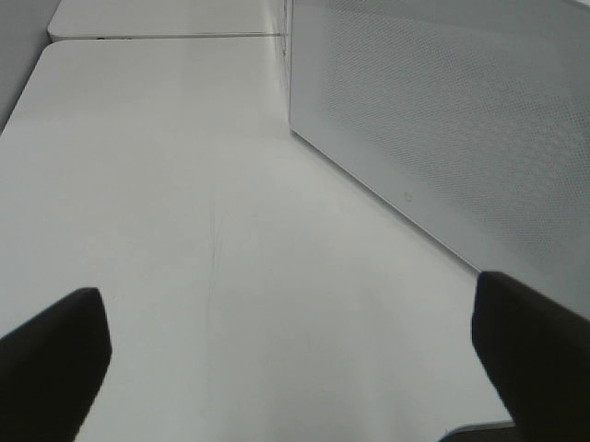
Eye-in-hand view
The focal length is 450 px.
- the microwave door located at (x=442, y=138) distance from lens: 37.7 cm
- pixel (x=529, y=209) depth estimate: 34.2 cm
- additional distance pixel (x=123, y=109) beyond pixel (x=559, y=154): 28.2 cm
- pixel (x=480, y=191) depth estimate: 37.1 cm
